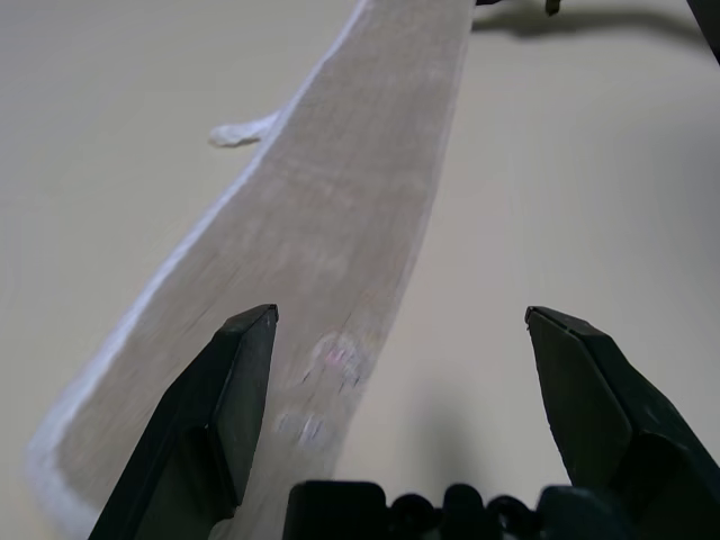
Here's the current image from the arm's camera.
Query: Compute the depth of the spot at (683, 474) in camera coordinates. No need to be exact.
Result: Estimated at 0.07 m.
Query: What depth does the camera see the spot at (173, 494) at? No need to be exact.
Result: Looks like 0.06 m.
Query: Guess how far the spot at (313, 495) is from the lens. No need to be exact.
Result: It's 0.06 m away.
